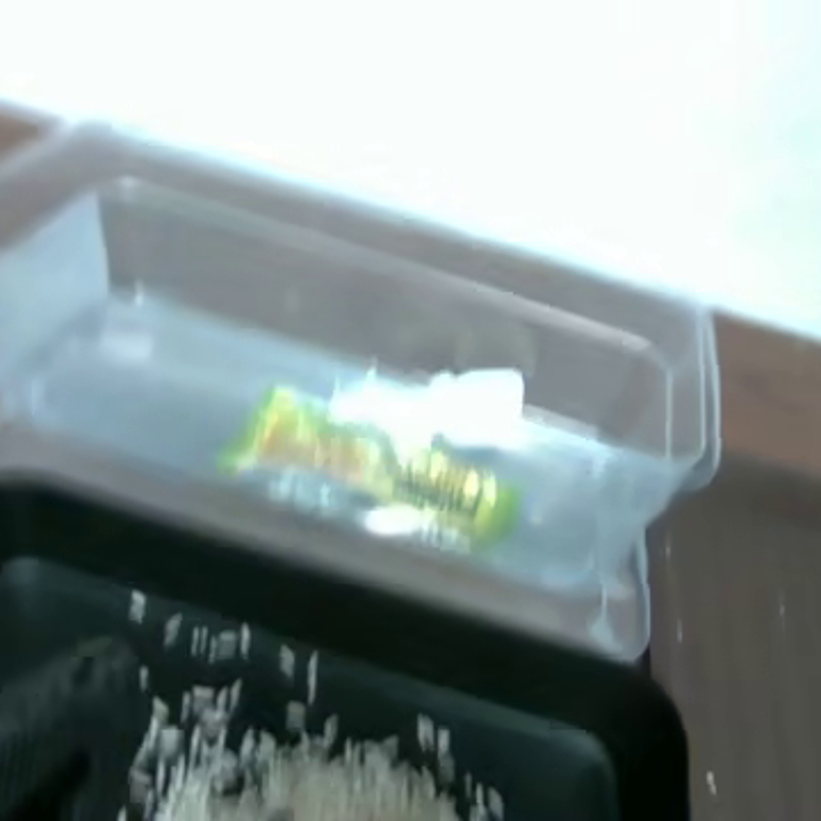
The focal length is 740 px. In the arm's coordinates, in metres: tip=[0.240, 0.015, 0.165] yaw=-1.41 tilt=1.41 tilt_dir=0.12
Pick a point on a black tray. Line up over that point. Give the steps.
Black tray: at (7, 578)
Going straight down, the gripper lands: below the picture
Gap right in the picture ≈ -0.141 m
Gap up in the picture ≈ 0.133 m
Picture right, in the arm's axes = (cos(yaw), sin(yaw)) = (cos(-1.41), sin(-1.41)) = (0.160, -0.987)
Picture up, in the arm's axes = (-sin(yaw), cos(yaw)) = (0.987, 0.160)
Move = gap right × picture right + gap up × picture up = -0.141 × (0.160, -0.987) + 0.133 × (0.987, 0.160) = (0.109, 0.160) m
Goal = tip + move = (0.240, 0.015) + (0.109, 0.160) = (0.349, 0.175) m
Length of the move = √(0.109² + 0.160²) = 0.194 m
Lined up before the move (within 0.02 m)? 0.194 ≥ 0.02, so no
